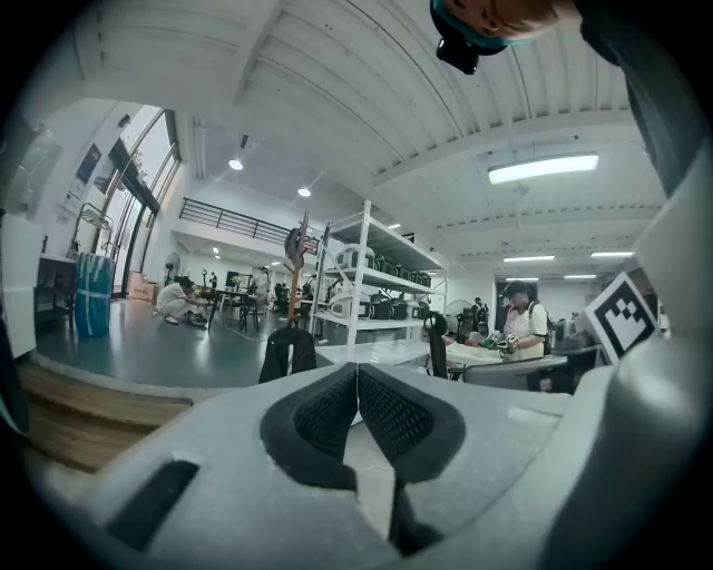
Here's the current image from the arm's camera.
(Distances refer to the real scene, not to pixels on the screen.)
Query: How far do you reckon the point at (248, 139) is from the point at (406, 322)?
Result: Roughly 564.7cm.
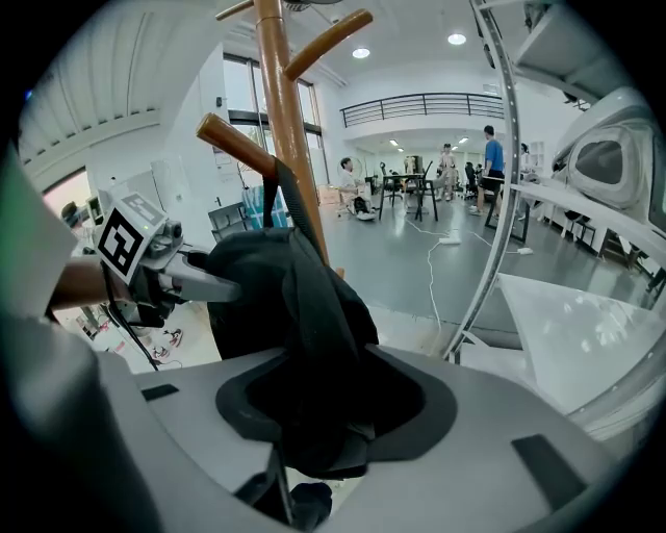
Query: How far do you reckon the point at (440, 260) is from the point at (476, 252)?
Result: Roughly 48.9cm.
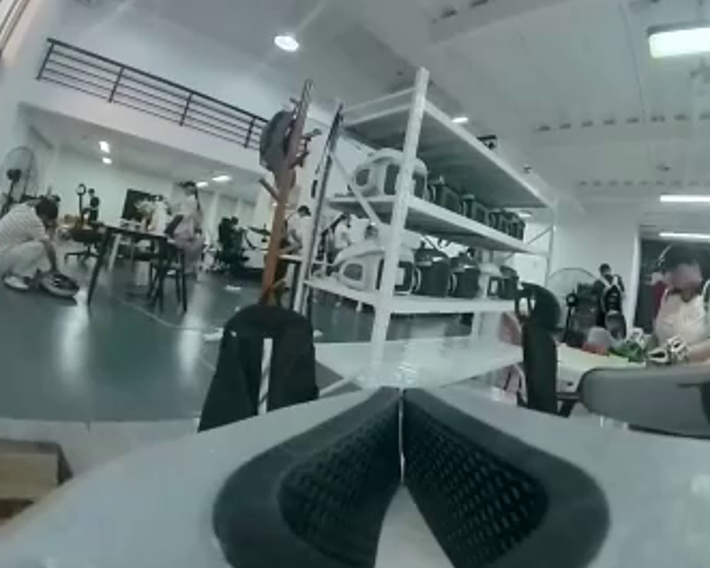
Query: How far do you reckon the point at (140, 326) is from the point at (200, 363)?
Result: Roughly 84.7cm.
